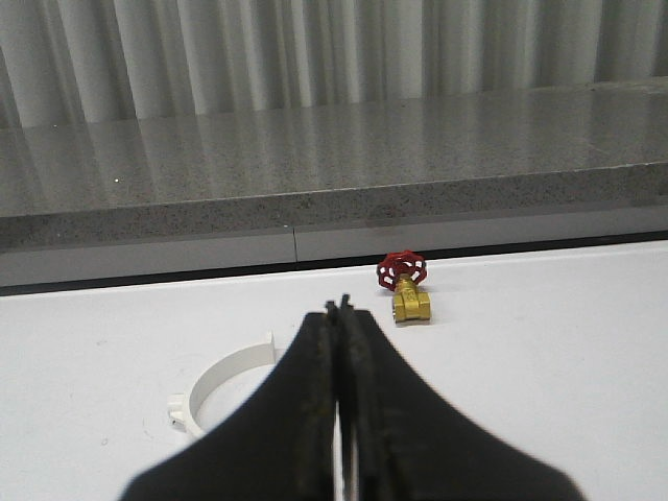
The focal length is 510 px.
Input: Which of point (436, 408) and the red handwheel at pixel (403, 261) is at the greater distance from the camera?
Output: The red handwheel at pixel (403, 261)
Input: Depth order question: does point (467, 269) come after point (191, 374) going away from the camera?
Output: Yes
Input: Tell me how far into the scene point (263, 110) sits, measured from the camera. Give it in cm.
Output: ~113.5 cm
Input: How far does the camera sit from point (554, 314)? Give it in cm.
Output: ~47.6 cm
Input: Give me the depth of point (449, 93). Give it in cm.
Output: ~115.1 cm
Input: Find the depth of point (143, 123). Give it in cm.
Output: ~108.6 cm
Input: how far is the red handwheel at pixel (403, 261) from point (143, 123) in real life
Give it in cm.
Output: ~78.4 cm
